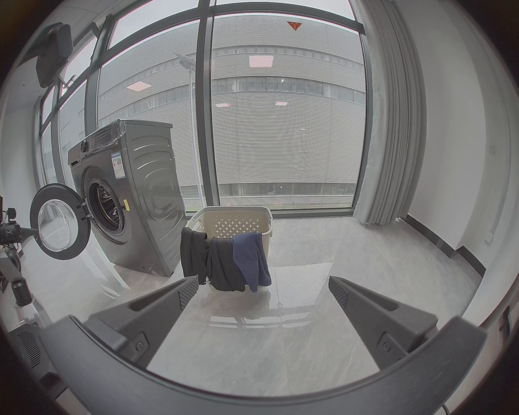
### Does the blue cloth @ (249, 258) fit in 7 in of space side to side?
yes

### Need to know the nearer one: the dark garment @ (193, 247) or the basket @ (217, 221).
dark garment

